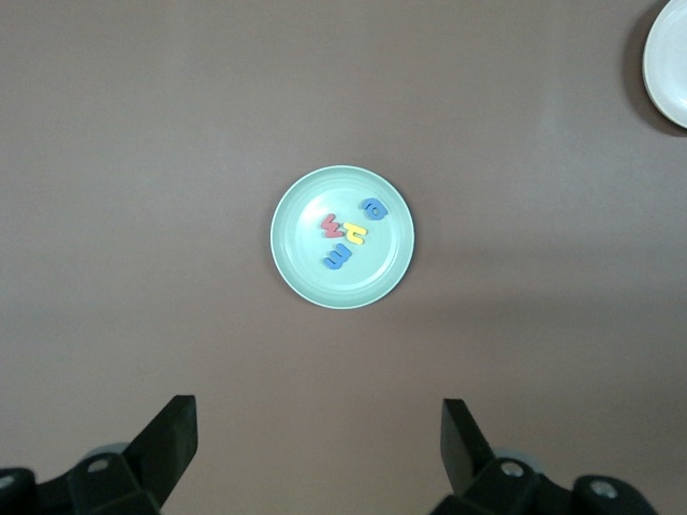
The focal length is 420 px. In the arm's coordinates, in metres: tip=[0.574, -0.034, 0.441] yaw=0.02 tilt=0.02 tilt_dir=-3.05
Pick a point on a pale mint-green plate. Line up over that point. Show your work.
Pale mint-green plate: pixel (335, 283)
Going straight down, the gripper lands at: (346, 277)
Gap right in the picture ≈ -0.016 m
Gap up in the picture ≈ -0.008 m
Picture right, in the arm's axes = (cos(yaw), sin(yaw)) = (cos(0.02), sin(0.02)) = (1.000, 0.020)
Picture up, in the arm's axes = (-sin(yaw), cos(yaw)) = (-0.020, 1.000)
Move = gap right × picture right + gap up × picture up = -0.016 × (1.000, 0.020) + (-0.008) × (-0.020, 1.000) = (-0.016, -0.008) m
Goal = tip + move = (0.574, -0.034) + (-0.016, -0.008) = (0.558, -0.042) m
Distance to move = √((-0.016)² + (-0.008)²) = 0.018 m
Lined up to begin with (within 0.02 m)? 0.018 < 0.02, so yes
